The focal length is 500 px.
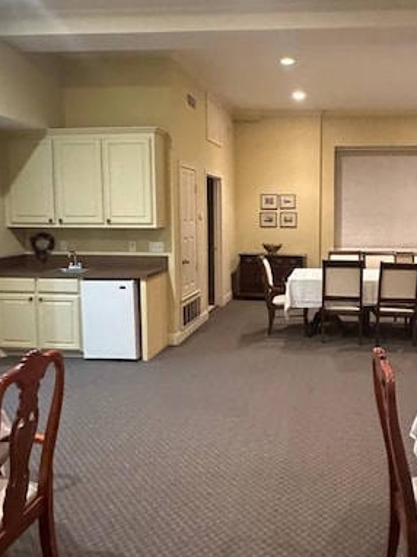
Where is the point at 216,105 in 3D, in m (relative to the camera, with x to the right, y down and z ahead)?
(0.17, -2.49, 7.12)

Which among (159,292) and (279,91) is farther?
(279,91)

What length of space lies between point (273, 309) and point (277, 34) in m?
3.17

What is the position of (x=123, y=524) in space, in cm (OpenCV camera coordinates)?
(-37, 115, 253)

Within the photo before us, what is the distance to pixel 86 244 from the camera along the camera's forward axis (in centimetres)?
573

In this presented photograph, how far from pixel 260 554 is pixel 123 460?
3.93ft

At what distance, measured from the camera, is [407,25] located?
3.60m

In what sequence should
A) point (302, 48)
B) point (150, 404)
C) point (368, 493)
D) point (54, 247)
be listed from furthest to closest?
point (54, 247), point (302, 48), point (150, 404), point (368, 493)

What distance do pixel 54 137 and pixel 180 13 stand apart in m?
2.01

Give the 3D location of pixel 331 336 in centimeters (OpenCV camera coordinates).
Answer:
(152, 68, 584)

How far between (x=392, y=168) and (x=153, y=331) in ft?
16.6

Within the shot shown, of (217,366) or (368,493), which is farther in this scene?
(217,366)

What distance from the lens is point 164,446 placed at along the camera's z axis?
3.28m

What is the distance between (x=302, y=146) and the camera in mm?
8000

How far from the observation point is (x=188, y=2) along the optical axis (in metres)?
3.86

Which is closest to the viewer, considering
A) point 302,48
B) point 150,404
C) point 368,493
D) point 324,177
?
point 368,493

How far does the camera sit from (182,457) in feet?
10.3

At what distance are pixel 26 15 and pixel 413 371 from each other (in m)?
4.53

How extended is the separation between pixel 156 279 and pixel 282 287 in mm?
2419

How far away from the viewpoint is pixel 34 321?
5328mm

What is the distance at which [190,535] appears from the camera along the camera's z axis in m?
2.38

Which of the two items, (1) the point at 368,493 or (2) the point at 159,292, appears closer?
(1) the point at 368,493

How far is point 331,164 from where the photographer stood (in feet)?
26.1
